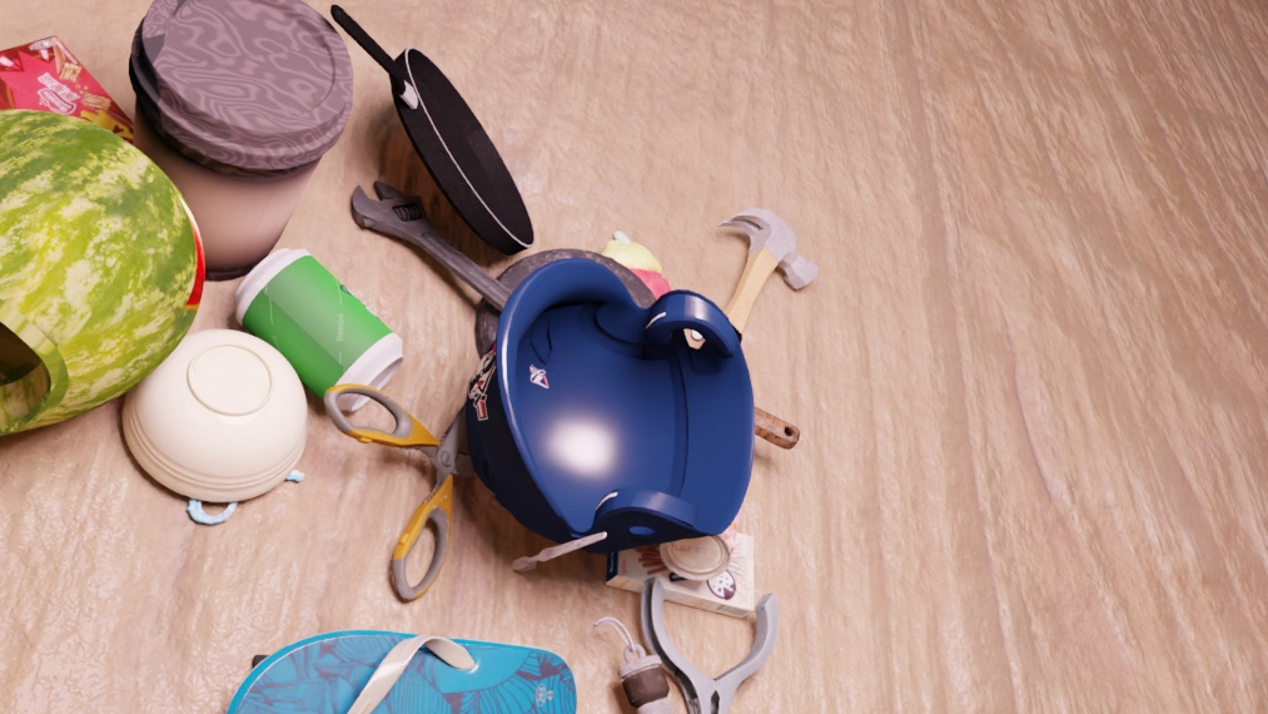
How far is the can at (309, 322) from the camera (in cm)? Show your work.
Opposite edges: (255, 267), (383, 388)
Actual size: about 15.6 cm
Size in the image = sqrt((383 - 255)^2 + (388 - 267)^2) = 176 px
Focal length: about 1150 px
Distance = focal length * actual size / size in the image = 1150 * 15.6 / 176 = 101.9 cm
